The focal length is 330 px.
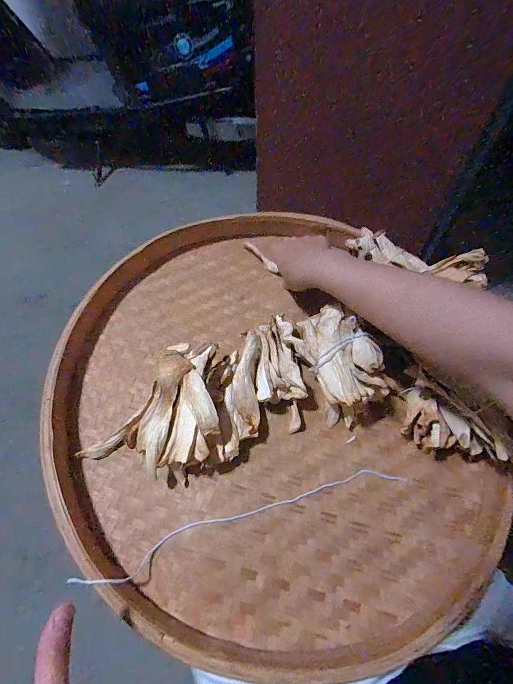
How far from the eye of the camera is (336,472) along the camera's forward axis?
1.268 feet

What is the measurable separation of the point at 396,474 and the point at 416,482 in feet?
0.074

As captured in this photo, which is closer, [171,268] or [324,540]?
[324,540]

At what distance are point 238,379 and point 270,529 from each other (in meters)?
0.166

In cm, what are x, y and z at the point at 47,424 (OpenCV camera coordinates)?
(-24.1, 9.5, 38.1)

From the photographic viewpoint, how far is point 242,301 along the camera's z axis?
515 millimetres

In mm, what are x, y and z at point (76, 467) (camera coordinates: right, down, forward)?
(-213, 148, 389)

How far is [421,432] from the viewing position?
1.289 ft

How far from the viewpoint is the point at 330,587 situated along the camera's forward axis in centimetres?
33.7

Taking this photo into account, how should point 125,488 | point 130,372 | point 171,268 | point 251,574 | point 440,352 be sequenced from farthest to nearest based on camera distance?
point 171,268 > point 130,372 > point 125,488 > point 251,574 > point 440,352

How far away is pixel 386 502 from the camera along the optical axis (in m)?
0.376

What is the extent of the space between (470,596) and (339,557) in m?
0.119

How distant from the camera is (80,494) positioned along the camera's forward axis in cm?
37.4

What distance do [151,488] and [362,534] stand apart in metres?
0.242

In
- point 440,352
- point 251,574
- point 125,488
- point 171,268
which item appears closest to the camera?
point 440,352

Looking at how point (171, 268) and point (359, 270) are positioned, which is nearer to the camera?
point (359, 270)

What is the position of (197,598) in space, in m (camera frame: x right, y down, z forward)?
(-0.059, 0.258, 0.331)

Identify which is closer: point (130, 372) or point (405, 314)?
point (405, 314)

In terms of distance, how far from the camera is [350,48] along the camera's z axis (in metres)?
0.413

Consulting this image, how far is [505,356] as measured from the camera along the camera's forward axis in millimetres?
248

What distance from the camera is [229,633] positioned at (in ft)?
1.052

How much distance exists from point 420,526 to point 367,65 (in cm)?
54.9

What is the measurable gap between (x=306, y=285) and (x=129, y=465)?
30.4 centimetres
